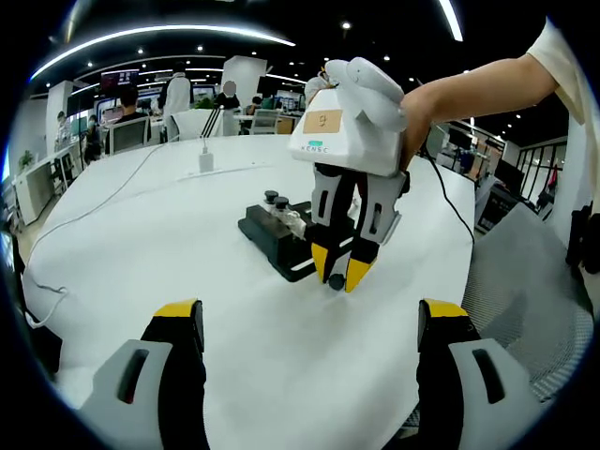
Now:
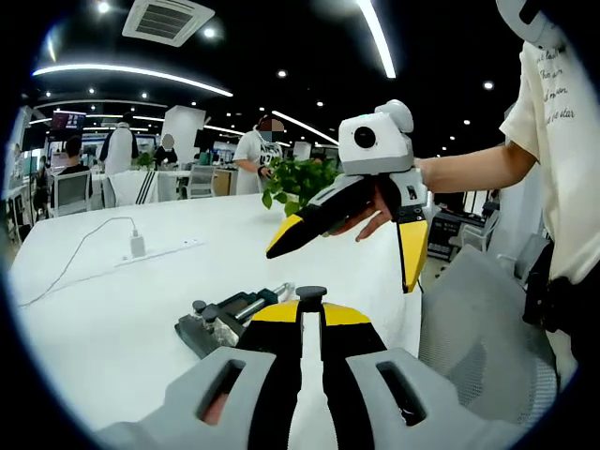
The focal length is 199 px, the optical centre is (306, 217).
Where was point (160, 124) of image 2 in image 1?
[219, 74]
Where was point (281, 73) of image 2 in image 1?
[345, 25]
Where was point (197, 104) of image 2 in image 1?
[257, 54]
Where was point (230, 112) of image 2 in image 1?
[293, 62]
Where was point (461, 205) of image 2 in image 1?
[519, 189]
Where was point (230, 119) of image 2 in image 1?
[293, 68]
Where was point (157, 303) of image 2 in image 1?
[222, 205]
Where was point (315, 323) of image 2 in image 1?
hidden
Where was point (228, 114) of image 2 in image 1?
[291, 63]
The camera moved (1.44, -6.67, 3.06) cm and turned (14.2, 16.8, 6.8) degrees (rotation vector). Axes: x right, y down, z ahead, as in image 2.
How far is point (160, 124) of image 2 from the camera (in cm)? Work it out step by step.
In image 1: (219, 74)
Lens distortion: too large to triangulate
Depth by eye ≈ 432.4 cm
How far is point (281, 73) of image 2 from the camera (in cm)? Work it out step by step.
In image 1: (345, 25)
Lens distortion: too large to triangulate
Depth by eye ≈ 310.5 cm
